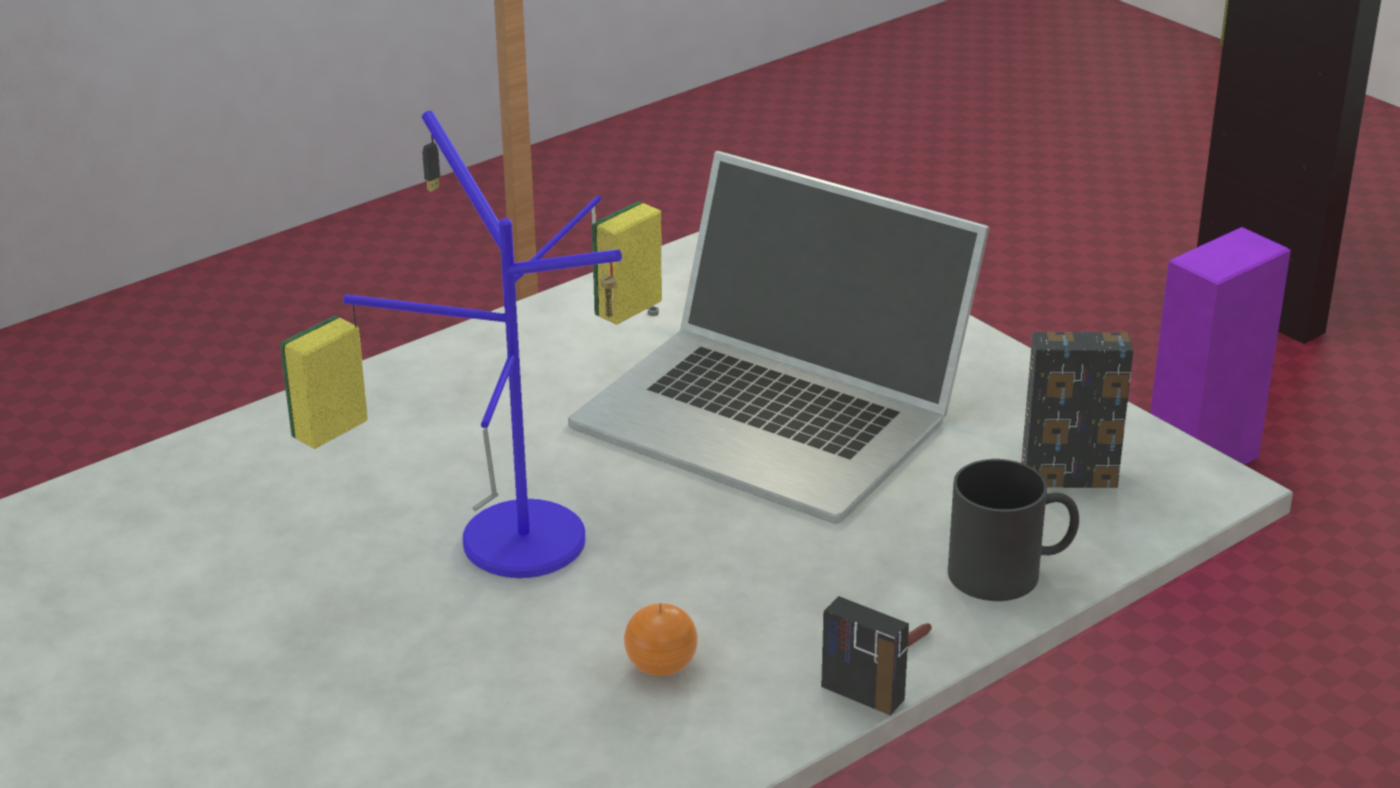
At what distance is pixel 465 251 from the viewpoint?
467.9 cm

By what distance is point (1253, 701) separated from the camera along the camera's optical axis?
3.425 m

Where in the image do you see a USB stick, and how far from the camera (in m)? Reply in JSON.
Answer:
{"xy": [431, 165], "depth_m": 2.181}

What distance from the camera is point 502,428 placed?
2.443 meters

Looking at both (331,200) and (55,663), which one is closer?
(55,663)

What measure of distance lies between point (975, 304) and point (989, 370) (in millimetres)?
1954

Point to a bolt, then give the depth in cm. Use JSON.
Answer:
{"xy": [608, 285], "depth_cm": 203.2}

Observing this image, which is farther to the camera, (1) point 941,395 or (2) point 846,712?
(1) point 941,395

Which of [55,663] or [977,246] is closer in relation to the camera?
[55,663]

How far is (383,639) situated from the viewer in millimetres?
2128

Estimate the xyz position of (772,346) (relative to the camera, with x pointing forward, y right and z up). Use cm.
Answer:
(253.9, 8.3, 5.5)

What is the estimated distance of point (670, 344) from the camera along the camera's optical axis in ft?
8.433

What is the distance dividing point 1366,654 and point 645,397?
158.9cm

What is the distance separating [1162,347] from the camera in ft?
12.536

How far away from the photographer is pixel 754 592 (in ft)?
7.178

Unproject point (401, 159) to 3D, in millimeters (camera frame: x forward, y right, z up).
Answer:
(4891, -660, 519)

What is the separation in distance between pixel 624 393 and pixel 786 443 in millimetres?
206

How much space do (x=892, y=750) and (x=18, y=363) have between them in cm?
197.7

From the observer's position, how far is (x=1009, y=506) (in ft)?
7.267
